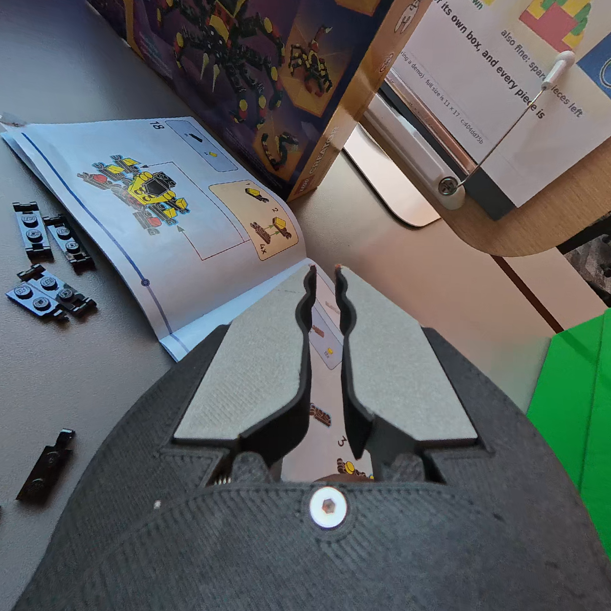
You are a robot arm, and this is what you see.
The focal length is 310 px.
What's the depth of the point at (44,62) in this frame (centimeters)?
Maybe 18.6 cm.
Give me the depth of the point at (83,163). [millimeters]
Roughly 159 mm from the viewpoint.
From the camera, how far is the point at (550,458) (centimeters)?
Depth: 5.8 cm.
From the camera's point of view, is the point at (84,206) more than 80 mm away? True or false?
true
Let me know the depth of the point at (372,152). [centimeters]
It's roughly 29.7 cm from the lens.
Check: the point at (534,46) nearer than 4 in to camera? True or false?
false
